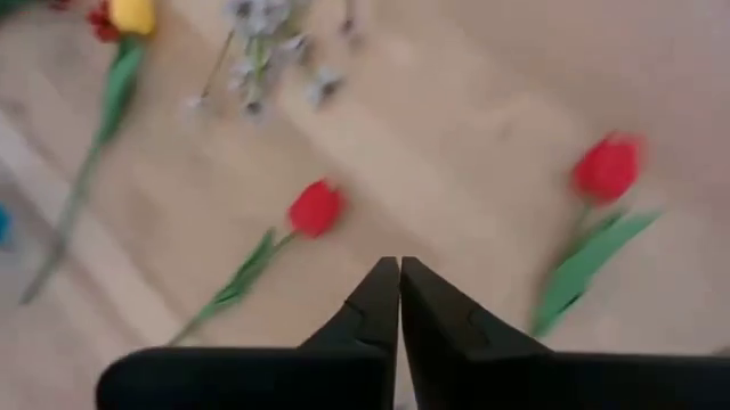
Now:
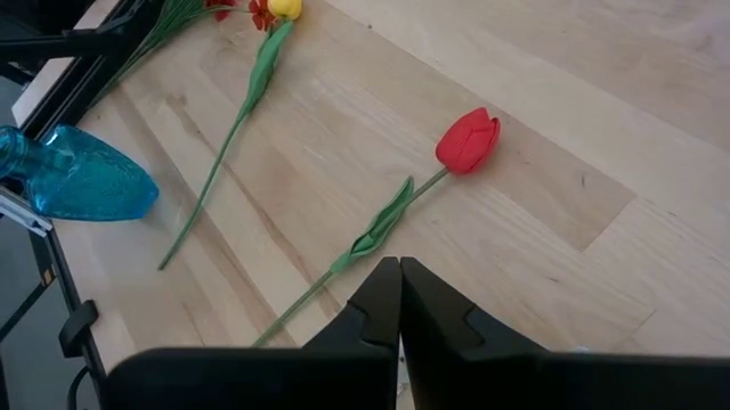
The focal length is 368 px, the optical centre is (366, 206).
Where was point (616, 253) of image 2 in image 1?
hidden
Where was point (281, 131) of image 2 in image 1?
[142, 165]
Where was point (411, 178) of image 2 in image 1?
[271, 230]
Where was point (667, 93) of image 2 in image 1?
[475, 174]
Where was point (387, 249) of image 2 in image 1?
[247, 299]
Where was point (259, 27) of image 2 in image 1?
[105, 40]
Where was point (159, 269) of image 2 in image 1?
[22, 303]
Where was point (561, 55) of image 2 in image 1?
[401, 123]
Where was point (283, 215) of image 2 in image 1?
[152, 256]
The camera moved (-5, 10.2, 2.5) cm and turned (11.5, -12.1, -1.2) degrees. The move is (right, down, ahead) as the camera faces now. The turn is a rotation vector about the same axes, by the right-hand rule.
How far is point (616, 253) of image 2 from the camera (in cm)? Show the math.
In image 1: hidden, so can't triangulate
Estimated depth ≈ 21.6 cm
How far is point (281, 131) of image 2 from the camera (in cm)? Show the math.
In image 1: (142, 165)
Lens distortion: small
With the camera's turn undone = (142, 165) rotated by (-11.5, 12.1, 1.2) degrees = (238, 236)
Shift in y = 236 - 131 = 105 px
Pixels from centre = 236 - 206 = 30 px
Depth = (focal length * move down - pixels from centre * move ahead) / shift = (368 * 10.2 - 30 * 2.5) / 105 = (3753.6 - 75) / 105 = 3678.6 / 105 = 35.0 cm
